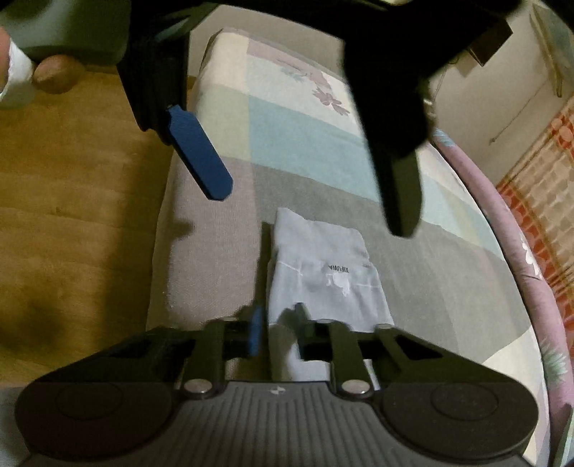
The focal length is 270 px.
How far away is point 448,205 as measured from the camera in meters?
0.519

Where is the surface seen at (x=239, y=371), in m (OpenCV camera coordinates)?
(-0.022, 0.068, 0.135)

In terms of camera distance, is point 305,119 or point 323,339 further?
point 305,119

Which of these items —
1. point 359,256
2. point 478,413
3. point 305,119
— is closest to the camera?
point 478,413

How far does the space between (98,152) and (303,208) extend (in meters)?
0.815

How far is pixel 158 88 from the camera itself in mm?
95

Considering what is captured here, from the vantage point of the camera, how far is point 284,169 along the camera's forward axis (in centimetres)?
26.8

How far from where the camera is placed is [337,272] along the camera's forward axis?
0.646 feet

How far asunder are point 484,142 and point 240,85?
7.987 feet

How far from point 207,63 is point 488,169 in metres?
2.758

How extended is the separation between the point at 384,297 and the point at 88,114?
115.6 centimetres

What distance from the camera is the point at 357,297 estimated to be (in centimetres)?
19.8

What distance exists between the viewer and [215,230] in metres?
0.187

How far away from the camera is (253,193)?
0.227 metres

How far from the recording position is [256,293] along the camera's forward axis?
173mm

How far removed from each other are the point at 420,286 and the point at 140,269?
0.587 meters

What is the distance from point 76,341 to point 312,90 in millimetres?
727

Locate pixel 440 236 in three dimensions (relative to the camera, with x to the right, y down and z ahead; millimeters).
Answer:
(266, -19, 384)

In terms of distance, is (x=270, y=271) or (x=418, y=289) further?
(x=418, y=289)

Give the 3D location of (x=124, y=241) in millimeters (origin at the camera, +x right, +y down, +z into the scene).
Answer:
(-391, -15, 600)

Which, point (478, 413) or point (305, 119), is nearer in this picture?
point (478, 413)

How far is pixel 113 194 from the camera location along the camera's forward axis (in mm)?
652

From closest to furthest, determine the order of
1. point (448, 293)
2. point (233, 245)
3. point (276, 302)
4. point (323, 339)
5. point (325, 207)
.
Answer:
point (323, 339) → point (276, 302) → point (233, 245) → point (325, 207) → point (448, 293)
